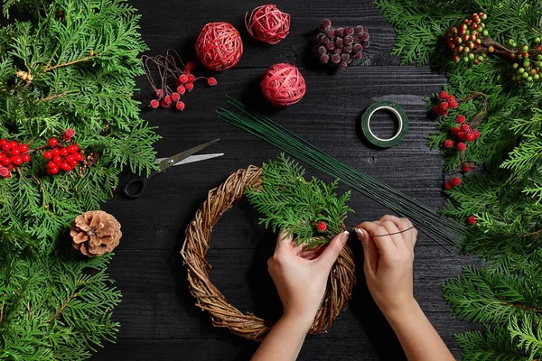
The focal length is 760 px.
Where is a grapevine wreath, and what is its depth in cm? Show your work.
Location: (210, 290)
Opposite edges: (190, 223), (331, 324)
Apparent size = √((331 − 190)² + (324 − 223)²) = 173 px
Physical size ≈ 22.2 cm
Distance from the camera = focal length × physical size / apparent size = 760 × 22.2 / 173 = 97.5 cm
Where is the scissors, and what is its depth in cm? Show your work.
Location: (166, 165)
Opposite edges: (122, 192), (219, 139)
Apparent size = √((219 − 122)² + (192 − 139)²) = 111 px
Physical size ≈ 14.7 cm
Distance from the camera = focal length × physical size / apparent size = 760 × 14.7 / 111 = 100.6 cm
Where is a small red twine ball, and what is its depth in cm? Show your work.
Location: (219, 46)
Opposite edges: (216, 23), (222, 69)
Apparent size = √((222 − 216)² + (69 − 23)²) = 46 px
Physical size ≈ 6.1 cm
Distance from the camera = focal length × physical size / apparent size = 760 × 6.1 / 46 = 100.8 cm
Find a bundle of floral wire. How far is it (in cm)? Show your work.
Location: (345, 172)
Opposite edges: (219, 109), (461, 237)
Apparent size = √((461 − 219)² + (237 − 109)²) = 274 px
Physical size ≈ 36.5 cm
Distance from the camera = focal length × physical size / apparent size = 760 × 36.5 / 274 = 101.2 cm
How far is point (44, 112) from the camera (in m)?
0.952
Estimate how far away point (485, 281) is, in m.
0.995
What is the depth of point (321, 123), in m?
1.020
